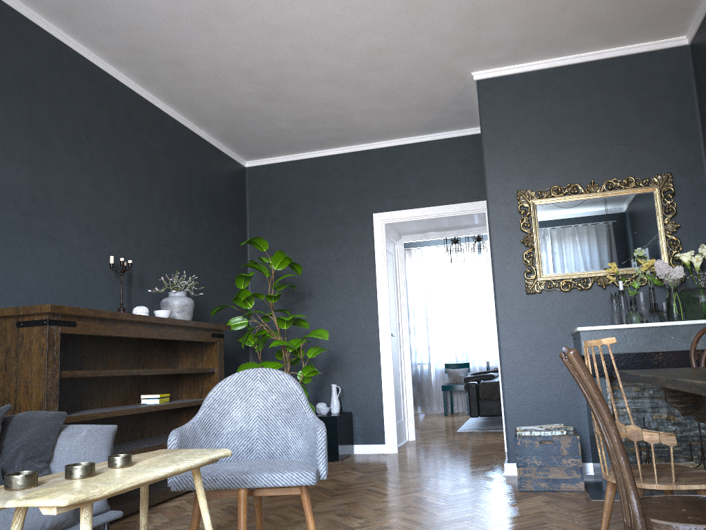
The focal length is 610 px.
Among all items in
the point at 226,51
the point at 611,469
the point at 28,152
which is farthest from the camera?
the point at 226,51

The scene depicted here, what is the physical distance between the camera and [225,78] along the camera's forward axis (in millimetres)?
4622

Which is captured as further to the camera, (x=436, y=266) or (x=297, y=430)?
(x=436, y=266)

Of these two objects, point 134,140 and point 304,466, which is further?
point 134,140

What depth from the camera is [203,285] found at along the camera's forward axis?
17.7ft

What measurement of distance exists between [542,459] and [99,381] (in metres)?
2.81

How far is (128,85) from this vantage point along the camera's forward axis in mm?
4567

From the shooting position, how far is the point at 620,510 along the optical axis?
124 inches

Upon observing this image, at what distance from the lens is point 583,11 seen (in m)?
3.96

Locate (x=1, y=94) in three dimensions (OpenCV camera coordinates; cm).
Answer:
(-196, -100, 341)

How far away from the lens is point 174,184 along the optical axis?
5087 mm

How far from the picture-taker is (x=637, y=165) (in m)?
4.34

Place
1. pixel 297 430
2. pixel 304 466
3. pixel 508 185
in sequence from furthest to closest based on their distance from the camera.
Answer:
pixel 508 185 → pixel 297 430 → pixel 304 466

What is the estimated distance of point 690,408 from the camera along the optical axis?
2.38 metres

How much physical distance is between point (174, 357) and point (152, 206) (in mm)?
1183

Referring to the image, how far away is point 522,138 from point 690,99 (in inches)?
45.7

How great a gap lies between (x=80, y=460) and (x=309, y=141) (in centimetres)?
406

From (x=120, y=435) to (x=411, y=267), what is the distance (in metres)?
7.03

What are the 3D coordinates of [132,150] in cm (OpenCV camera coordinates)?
(-164, -92, 455)

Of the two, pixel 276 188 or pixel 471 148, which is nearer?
pixel 471 148

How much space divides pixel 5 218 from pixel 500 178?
10.8ft

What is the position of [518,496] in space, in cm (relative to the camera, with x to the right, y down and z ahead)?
(97, 130, 359)

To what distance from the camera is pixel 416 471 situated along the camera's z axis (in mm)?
4599
